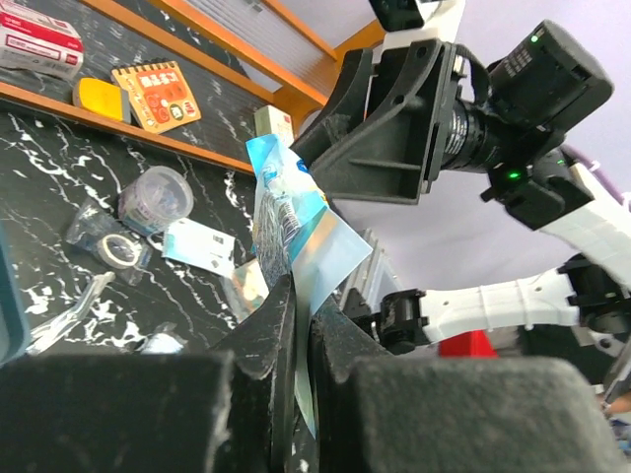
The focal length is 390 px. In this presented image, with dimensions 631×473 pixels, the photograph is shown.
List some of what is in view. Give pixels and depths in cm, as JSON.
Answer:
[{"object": "blue pouch", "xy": [291, 222], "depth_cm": 14.5}]

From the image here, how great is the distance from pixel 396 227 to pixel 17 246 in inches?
27.42

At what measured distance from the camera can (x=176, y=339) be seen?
0.375m

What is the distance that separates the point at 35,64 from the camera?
1.192ft

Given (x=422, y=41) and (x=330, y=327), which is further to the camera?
(x=422, y=41)

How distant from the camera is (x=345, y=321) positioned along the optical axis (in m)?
0.100

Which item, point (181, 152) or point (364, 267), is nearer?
point (181, 152)

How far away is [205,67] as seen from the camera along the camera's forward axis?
0.575 metres

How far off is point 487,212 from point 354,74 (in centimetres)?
60.7

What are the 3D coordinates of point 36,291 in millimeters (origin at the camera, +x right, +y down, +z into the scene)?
(-224, 43, 316)

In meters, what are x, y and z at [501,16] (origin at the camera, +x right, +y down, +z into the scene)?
(0.295, -0.341, 0.583)

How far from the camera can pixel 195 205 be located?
490mm

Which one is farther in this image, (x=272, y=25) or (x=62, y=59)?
(x=272, y=25)

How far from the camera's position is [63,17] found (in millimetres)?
421

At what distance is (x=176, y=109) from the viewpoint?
49.6 cm

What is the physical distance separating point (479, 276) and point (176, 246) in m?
0.681

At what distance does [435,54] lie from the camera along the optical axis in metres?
0.228

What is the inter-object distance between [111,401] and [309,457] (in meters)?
0.540
